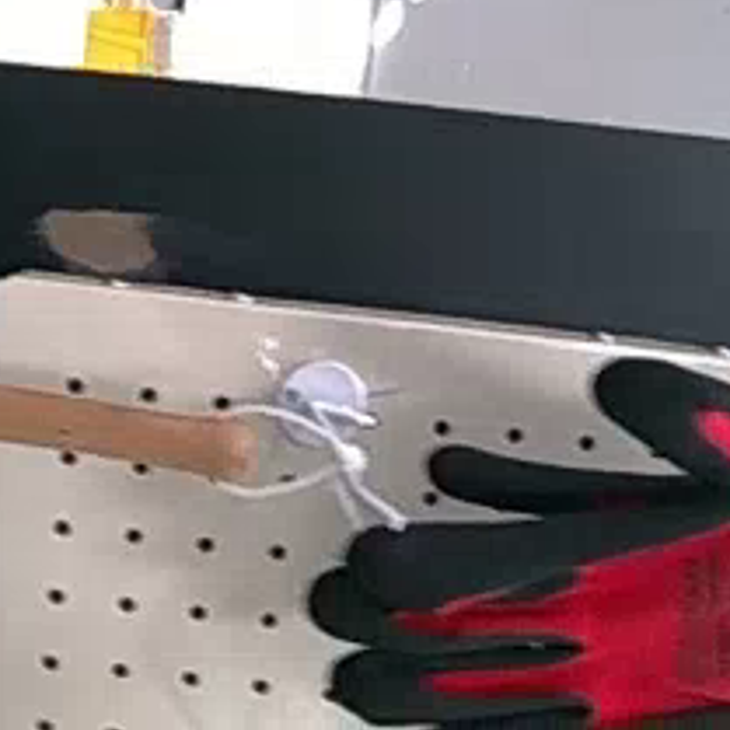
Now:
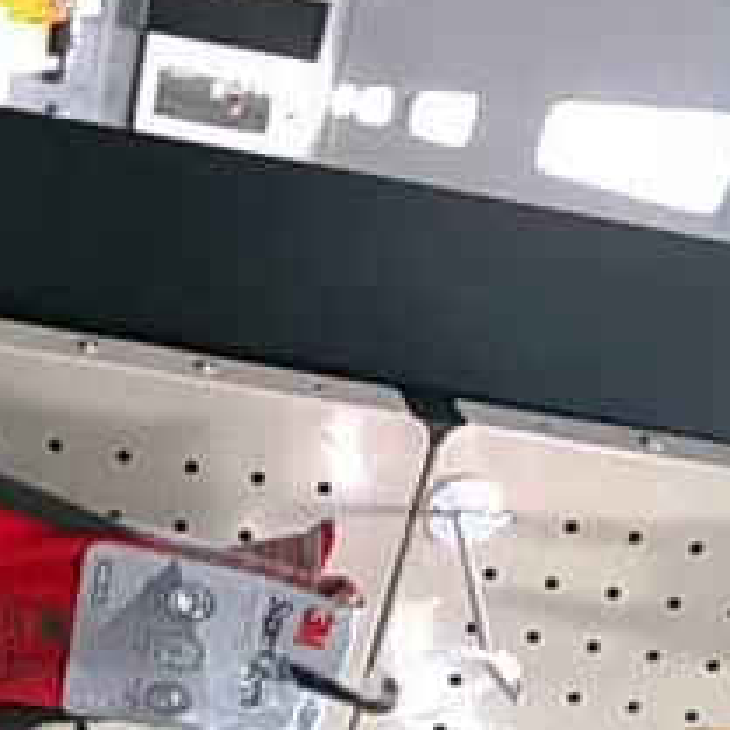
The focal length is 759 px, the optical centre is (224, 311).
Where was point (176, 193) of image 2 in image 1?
[648, 184]
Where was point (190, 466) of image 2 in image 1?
hidden
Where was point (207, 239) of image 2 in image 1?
[680, 228]
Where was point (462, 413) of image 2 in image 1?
out of view
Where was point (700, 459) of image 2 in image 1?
out of view
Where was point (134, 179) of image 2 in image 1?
[606, 173]
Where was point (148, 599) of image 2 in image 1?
out of view
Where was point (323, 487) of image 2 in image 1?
out of view
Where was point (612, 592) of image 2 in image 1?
out of view
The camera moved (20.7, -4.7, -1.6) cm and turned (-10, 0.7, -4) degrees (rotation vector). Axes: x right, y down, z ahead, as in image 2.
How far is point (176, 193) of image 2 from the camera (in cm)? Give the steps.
In image 1: (648, 184)
Lens distortion: small
With the camera's turn undone = (648, 184) rotated by (10, -0.7, 4) degrees = (666, 75)
Shift in x = 666 - 176 = 490 px
Pixels from centre = 666 - 224 = 442 px
Depth = (focal length * move right - pixels from centre * move ahead) / shift = (759 * 20.7 - 442 * (-1.6)) / 490 = (15711.3 - (-707.2)) / 490 = 16418.5 / 490 = 33.5 cm
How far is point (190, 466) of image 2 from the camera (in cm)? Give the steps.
In image 1: hidden, so can't triangulate
Depth ≈ 32.6 cm
